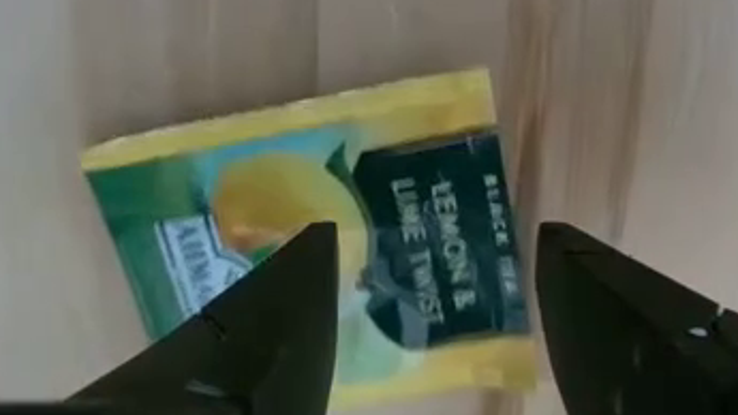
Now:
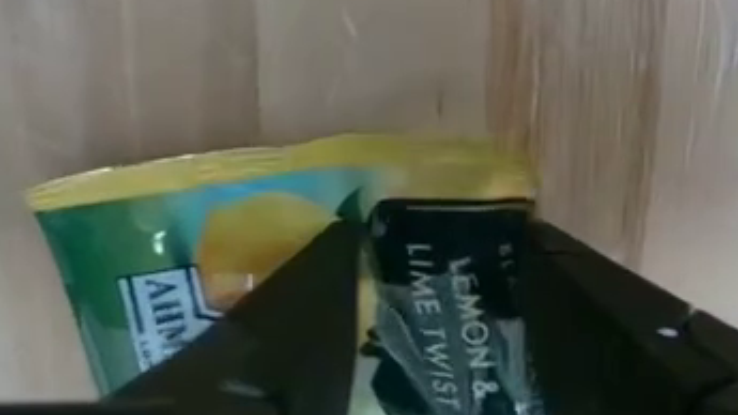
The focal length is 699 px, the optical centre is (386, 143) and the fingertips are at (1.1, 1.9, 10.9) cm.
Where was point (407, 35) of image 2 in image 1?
[441, 22]
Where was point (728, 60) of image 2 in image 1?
[701, 58]
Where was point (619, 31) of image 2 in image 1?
[613, 33]
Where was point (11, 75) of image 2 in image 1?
[116, 40]
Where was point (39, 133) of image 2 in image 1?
[134, 89]
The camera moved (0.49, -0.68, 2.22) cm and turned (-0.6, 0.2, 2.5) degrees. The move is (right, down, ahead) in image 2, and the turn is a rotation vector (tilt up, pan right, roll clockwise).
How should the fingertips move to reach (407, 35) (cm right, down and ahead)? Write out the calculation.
In image 1: (441, 22)
Lens distortion: small
With the camera's turn undone = (441, 22) rotated by (0.6, -0.2, -2.5) degrees = (433, 12)
Disparity in x = 433 − 407 = 26 px
Pixels from centre = 433 − 386 = 47 px
Depth = (focal length × move right − pixels from centre × move ahead) / disparity = (699 × 0.49 − 47 × 2.22) / 26 = (342.51 − 104.34) / 26 = 238.17 / 26 = 9.2 cm
Right of the camera = (x − centre x) × depth / focal length = (407 − 386) × 9.2 / 699 = 0.3 cm
Down from the camera = (y − centre y) × depth / focal length = (35 − 143) × 9.2 / 699 = -1.4 cm
Offset = (right, down, depth) − fingertips = (0.3, -1.4, 9.2) − (1.1, 1.9, 10.9) = (-0.8, -3.3, -1.7) cm
Would the fingertips close on that exact spot? no
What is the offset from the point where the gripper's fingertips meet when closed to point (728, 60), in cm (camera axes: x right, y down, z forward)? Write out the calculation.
In image 1: (701, 58)
Lens distortion: small
With the camera's turn undone = (701, 58) rotated by (0.6, -0.2, -2.5) degrees = (694, 37)
Disparity in x = 694 − 728 = -34 px
Pixels from centre = 694 − 386 = 308 px
Depth = (focal length × move right − pixels from centre × move ahead) / disparity = (699 × 0.49 − 308 × 2.22) / (-34) = (342.51 − 683.76) / (-34) = -341.25 / (-34) = 10.0 cm
Right of the camera = (x − centre x) × depth / focal length = (728 − 386) × 10.0 / 699 = 4.9 cm
Down from the camera = (y − centre y) × depth / focal length = (60 − 143) × 10.0 / 699 = -1.2 cm
Offset = (right, down, depth) − fingertips = (4.9, -1.2, 10.0) − (1.1, 1.9, 10.9) = (3.8, -3.1, -0.9) cm
Would the fingertips close on that exact spot? no
